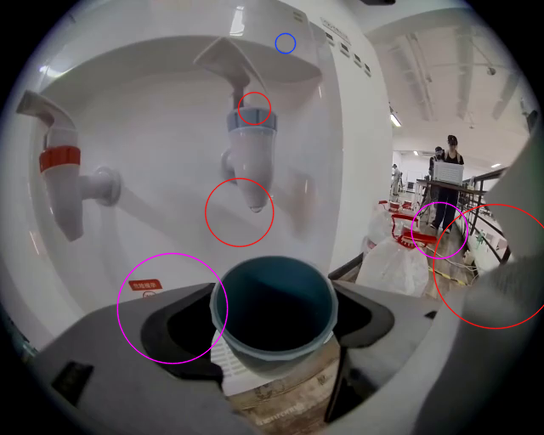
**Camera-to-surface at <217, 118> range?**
7.9 centimeters

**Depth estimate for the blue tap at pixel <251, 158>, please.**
5.8 centimeters

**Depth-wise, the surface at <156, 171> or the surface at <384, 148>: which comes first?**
the surface at <156, 171>

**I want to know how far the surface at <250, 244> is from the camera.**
12.3 centimeters

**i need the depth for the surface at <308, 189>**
12.1 centimeters

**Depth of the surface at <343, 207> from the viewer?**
58.3 centimeters

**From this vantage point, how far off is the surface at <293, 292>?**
9.5 centimeters

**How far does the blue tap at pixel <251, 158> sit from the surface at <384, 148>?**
115.2 centimeters

